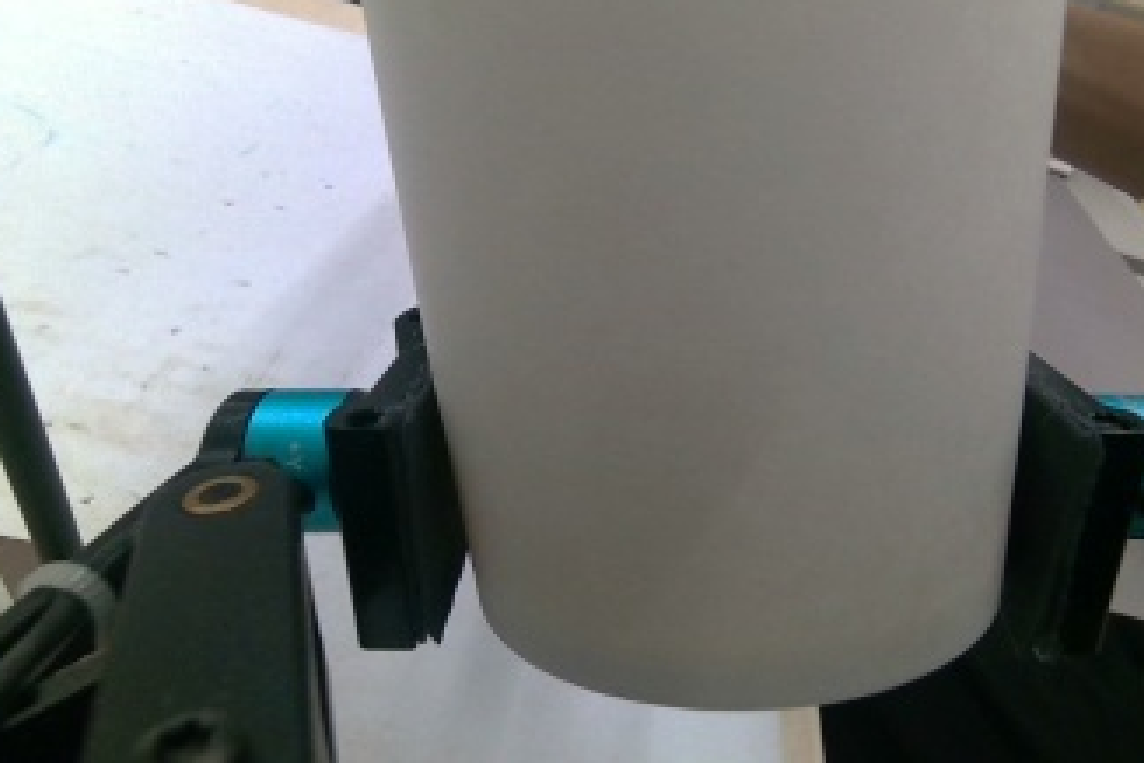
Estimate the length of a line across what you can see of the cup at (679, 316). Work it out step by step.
Actual size ~ 5.7 cm
Edges: (425, 316), (1030, 316)
Size in the image = 1030 - 425 = 605 px
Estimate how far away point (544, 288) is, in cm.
6.3
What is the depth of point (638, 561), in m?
0.069
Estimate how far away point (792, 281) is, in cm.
6.0
